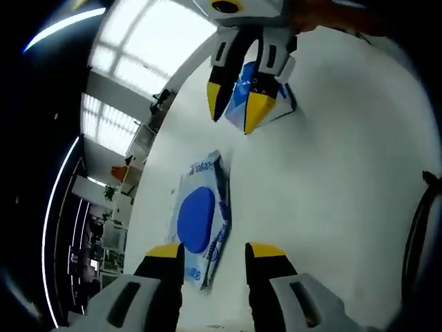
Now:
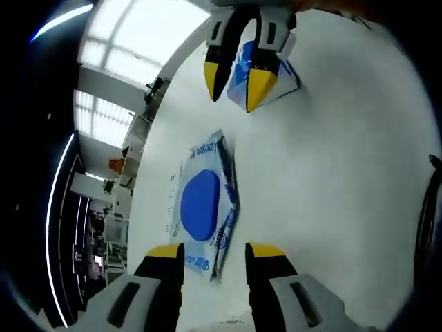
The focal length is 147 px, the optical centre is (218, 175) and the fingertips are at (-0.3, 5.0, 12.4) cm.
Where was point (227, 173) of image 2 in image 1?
[222, 191]
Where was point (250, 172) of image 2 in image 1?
[243, 191]
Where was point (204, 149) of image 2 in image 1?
[202, 167]
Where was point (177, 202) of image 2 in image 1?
[174, 215]
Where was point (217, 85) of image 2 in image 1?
[218, 106]
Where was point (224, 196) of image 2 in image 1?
[217, 212]
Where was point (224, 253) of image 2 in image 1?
[215, 265]
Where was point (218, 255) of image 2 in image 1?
[209, 267]
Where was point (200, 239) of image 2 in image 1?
[194, 252]
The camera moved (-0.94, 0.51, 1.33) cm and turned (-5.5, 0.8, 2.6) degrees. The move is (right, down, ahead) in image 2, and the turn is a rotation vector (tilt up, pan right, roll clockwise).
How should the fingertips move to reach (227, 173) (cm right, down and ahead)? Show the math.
Same point in image 1: (222, 191)
Lens distortion: small
Corrected for the turn = (222, 191) rotated by (5.5, -0.8, -2.6) degrees = (220, 177)
Parallax in x = 220 - 227 = -7 px, too small to triangulate
Depth by eye: about 19.9 cm
Right of the camera = (x - centre x) * depth / focal length = (227 - 218) * 19.9 / 147 = 1.2 cm
Down from the camera = (y - centre y) * depth / focal length = (173 - 175) * 19.9 / 147 = -0.3 cm
Offset = (right, down, depth) - fingertips = (1.2, -0.3, 19.9) - (-0.3, 5.0, 12.4) = (1.5, -5.3, 7.5) cm
Between the fingers? no
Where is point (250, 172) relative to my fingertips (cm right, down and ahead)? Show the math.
Same point in image 1: (243, 191)
Lens distortion: small
Corrected for the turn = (243, 191) rotated by (5.5, -0.8, -2.6) degrees = (241, 176)
Parallax in x = 241 - 250 = -9 px, too small to triangulate
Depth by eye: about 18.7 cm
Right of the camera = (x - centre x) * depth / focal length = (250 - 218) * 18.7 / 147 = 4.1 cm
Down from the camera = (y - centre y) * depth / focal length = (172 - 175) * 18.7 / 147 = -0.4 cm
Offset = (right, down, depth) - fingertips = (4.1, -0.4, 18.7) - (-0.3, 5.0, 12.4) = (4.4, -5.4, 6.3) cm
Between the fingers? no
